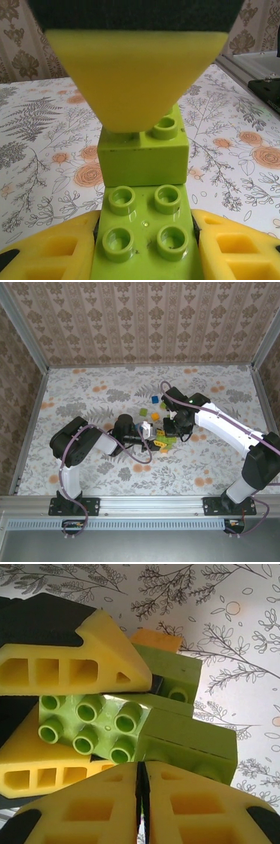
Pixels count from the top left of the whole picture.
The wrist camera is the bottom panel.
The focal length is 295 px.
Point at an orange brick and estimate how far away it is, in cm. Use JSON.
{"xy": [156, 640], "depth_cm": 19.5}
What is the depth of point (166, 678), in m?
0.137
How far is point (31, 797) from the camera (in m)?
0.127
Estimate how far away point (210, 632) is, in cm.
20.3
